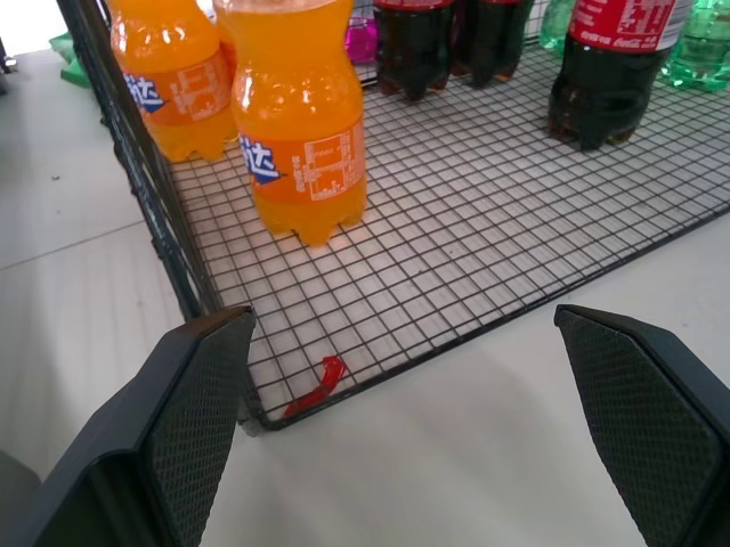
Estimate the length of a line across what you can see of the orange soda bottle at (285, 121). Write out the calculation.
Real size ≈ 5.6 cm
Edges: (237, 126), (361, 114)
Size in pixels = √((361 − 237)² + (126 − 114)²) = 125 px
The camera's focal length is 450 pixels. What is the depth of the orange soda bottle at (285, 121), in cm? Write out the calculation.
Distance = focal length × real size / size in pixels = 450 × 5.6 / 125 = 20.2 cm
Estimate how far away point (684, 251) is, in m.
0.23
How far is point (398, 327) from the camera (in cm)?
20.5
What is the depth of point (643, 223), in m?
0.25
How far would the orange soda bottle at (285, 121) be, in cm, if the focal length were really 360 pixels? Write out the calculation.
Distance = focal length × real size / size in pixels = 360 × 5.6 / 125 = 16.1 cm
